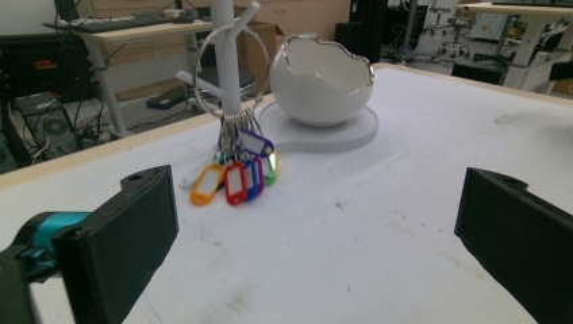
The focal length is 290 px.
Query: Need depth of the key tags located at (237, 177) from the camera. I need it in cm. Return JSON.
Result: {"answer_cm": 29.1}
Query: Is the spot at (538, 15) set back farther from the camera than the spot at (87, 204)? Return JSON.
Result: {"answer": true}
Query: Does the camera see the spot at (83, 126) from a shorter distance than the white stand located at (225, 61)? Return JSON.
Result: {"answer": false}
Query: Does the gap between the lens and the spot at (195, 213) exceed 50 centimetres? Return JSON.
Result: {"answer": false}
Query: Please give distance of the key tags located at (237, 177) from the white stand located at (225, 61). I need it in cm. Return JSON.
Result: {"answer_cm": 11.2}
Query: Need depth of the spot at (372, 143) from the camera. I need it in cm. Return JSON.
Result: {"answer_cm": 38.6}
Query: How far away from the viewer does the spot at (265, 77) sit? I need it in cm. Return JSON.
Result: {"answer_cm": 221.7}
